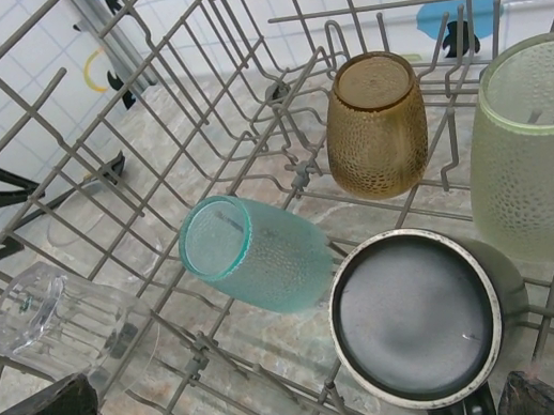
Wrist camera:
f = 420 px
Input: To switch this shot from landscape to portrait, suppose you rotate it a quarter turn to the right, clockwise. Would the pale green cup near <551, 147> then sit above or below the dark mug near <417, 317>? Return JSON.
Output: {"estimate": "below"}
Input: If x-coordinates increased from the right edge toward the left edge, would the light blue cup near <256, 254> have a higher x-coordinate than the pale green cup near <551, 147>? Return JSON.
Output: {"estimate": "yes"}
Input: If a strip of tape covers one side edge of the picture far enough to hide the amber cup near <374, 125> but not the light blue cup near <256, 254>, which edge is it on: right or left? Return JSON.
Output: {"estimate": "right"}
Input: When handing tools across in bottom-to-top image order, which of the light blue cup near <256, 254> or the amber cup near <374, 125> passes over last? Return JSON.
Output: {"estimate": "the amber cup"}
